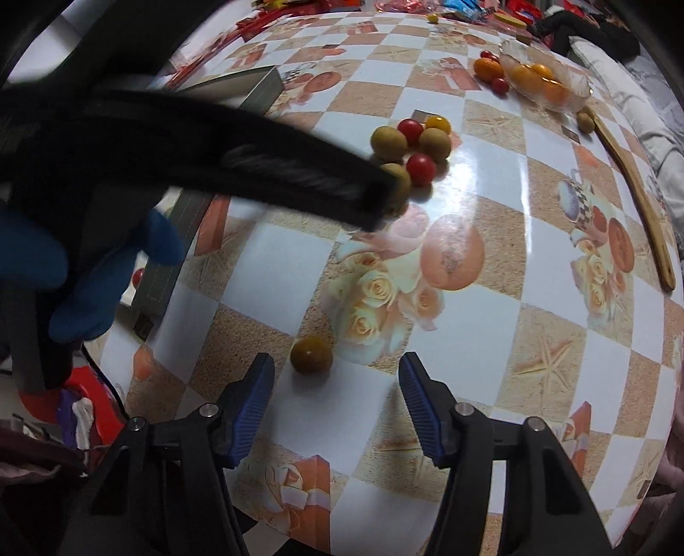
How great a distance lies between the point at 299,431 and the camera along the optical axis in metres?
0.139

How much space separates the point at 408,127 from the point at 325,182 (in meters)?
0.155

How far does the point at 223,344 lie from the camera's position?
0.542ft

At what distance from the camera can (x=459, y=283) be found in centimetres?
14.5

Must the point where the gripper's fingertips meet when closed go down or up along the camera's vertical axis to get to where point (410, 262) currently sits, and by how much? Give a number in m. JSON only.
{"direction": "up", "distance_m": 0.055}

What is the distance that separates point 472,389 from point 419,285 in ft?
0.227

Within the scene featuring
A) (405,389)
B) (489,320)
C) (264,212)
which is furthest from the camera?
(264,212)

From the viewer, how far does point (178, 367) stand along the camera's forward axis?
0.547ft

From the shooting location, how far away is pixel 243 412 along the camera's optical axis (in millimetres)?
79

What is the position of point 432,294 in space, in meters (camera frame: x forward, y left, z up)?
(0.147, -0.057, -0.002)

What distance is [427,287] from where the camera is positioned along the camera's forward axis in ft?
0.488

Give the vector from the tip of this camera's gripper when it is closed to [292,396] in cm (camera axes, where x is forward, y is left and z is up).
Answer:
(1.8, 2.7, -2.6)

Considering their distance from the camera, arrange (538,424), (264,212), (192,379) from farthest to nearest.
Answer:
(264,212)
(192,379)
(538,424)

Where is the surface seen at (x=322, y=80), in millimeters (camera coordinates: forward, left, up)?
(233, 15, 246)

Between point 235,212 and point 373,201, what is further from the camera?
point 235,212

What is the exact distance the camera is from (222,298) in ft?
0.575

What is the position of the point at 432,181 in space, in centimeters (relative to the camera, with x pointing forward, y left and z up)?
(16.7, -6.9, 7.8)

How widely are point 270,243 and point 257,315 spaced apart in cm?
5.1

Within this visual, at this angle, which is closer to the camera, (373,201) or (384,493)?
(373,201)

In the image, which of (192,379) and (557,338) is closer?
(557,338)

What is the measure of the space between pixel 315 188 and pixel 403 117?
0.639ft

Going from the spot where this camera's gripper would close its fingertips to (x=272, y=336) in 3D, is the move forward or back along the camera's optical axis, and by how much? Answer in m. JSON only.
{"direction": "forward", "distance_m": 0.031}

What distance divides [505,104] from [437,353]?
0.853 feet

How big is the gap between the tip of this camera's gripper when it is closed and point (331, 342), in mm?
24

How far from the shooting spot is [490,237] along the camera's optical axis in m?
0.148

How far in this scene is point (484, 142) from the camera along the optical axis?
0.168 m

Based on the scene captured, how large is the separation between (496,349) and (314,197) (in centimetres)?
13.3
